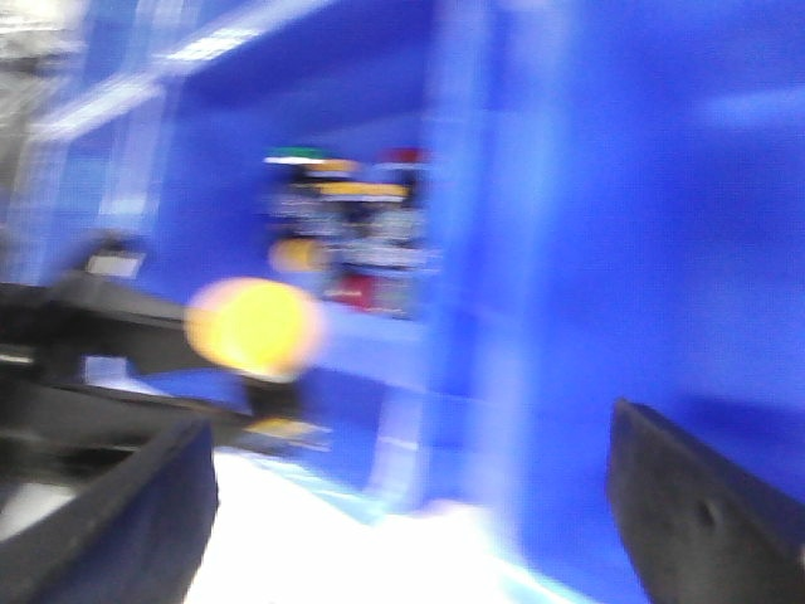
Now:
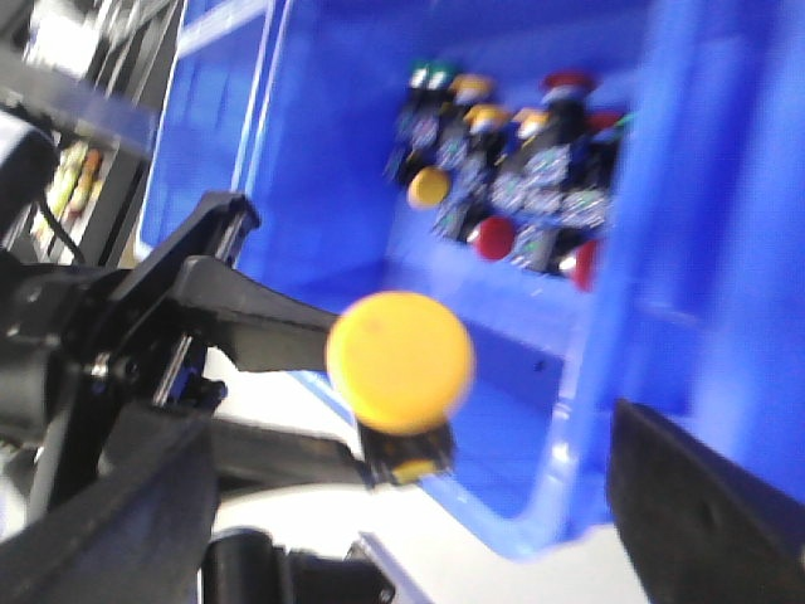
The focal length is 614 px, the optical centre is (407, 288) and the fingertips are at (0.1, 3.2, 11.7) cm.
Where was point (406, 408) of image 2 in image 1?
[276, 361]
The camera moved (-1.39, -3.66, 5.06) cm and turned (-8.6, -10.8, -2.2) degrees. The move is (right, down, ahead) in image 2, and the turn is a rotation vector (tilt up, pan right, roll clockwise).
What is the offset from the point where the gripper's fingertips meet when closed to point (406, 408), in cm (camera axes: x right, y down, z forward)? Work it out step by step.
Match in image 1: (276, 361)
Lens distortion: small
With the camera's turn undone = (276, 361) rotated by (8.6, 10.8, 2.2) degrees = (393, 265)
Disparity in y = 265 - 408 = -143 px
Pixels from centre = 265 - 288 = -23 px
Depth = (focal length · move down - pixels from centre · move ahead) / disparity = (614 · (-3.66) - (-23) · 5.06) / (-143) = (-2247.24 - (-116.38)) / (-143) = -2130.86 / (-143) = 14.9 cm
Right of the camera = (x - centre x) · depth / focal length = (406 - 407) · 14.9 / 614 = 0.0 cm
Down from the camera = (y - centre y) · depth / focal length = (408 - 288) · 14.9 / 614 = 2.9 cm
Offset = (right, down, depth) - fingertips = (0.0, 2.9, 14.9) - (0.1, 3.2, 11.7) = (-0.1, -0.3, 3.2) cm
Would closing now pinch that exact spot? no
